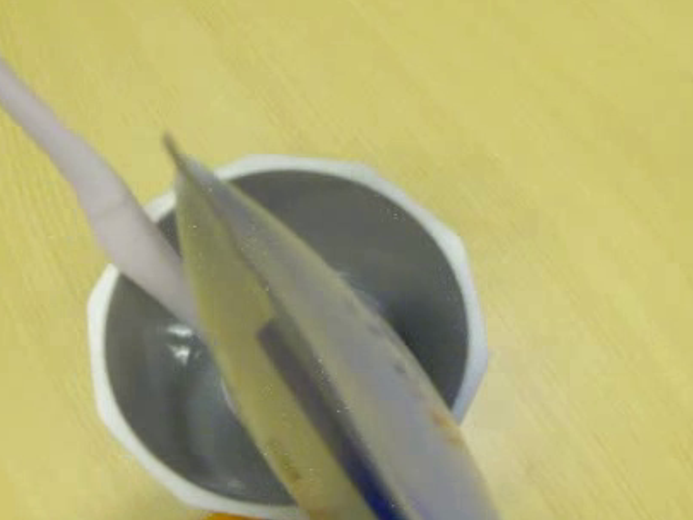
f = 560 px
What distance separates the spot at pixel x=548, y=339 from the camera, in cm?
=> Approximately 23.2 cm
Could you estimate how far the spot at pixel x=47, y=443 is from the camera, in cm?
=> Approximately 20.5 cm
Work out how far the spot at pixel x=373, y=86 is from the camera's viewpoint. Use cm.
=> Approximately 27.4 cm
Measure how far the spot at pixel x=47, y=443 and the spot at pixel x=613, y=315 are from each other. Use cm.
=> Approximately 26.9 cm
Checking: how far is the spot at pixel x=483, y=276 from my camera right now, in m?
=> Approximately 0.241 m
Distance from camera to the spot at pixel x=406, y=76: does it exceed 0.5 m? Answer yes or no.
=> No
